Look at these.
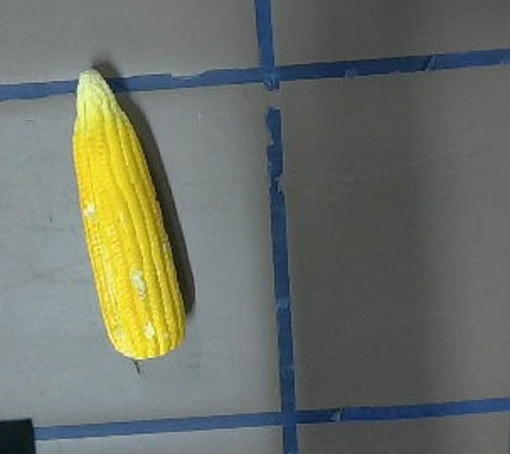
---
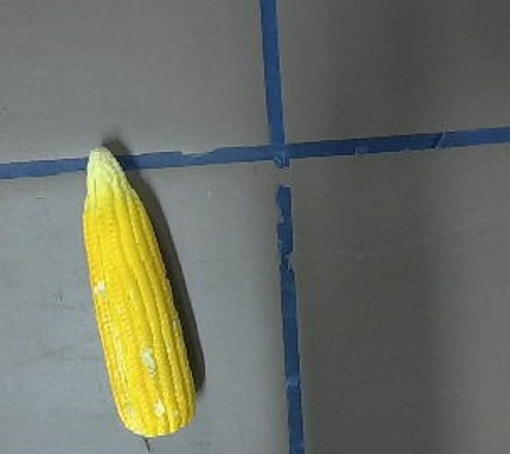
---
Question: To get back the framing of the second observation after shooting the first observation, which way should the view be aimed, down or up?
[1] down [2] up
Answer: 2

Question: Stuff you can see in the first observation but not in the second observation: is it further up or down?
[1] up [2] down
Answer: 2

